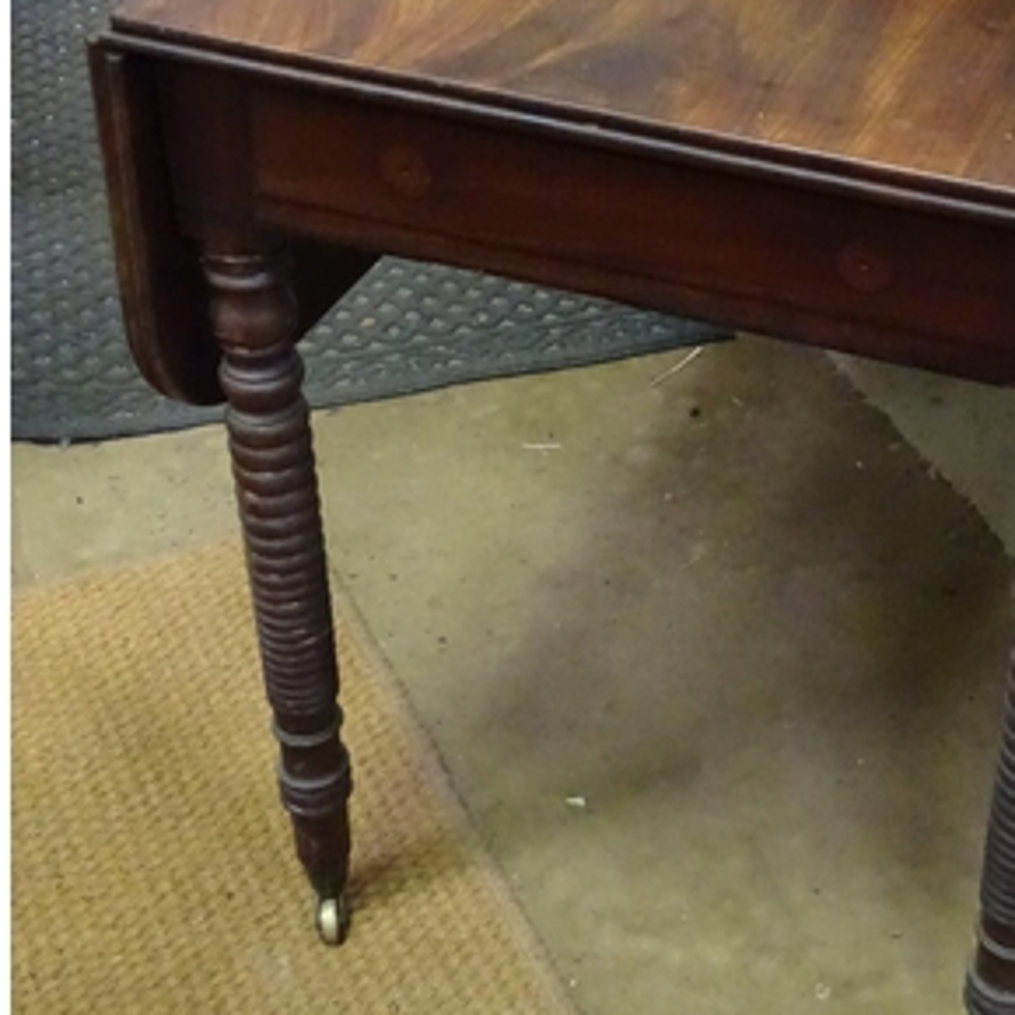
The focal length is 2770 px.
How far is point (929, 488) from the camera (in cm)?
235.0
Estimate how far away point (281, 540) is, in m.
1.709
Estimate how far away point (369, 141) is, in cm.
152.8
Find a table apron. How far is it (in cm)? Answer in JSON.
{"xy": [670, 236], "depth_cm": 150.2}
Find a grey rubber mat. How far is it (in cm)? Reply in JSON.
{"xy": [75, 222], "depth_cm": 268.7}
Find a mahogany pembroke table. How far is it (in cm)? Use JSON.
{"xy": [775, 99], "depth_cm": 147.2}
